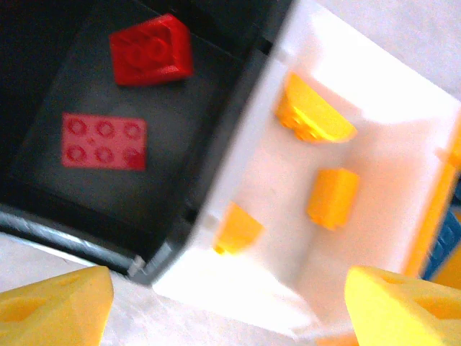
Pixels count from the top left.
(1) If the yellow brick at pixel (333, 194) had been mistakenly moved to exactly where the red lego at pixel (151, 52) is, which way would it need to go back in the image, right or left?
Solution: Right.
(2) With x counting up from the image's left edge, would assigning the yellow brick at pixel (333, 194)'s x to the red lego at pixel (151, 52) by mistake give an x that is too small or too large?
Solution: Too large.
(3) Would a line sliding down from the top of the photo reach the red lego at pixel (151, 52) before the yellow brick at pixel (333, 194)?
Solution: Yes.
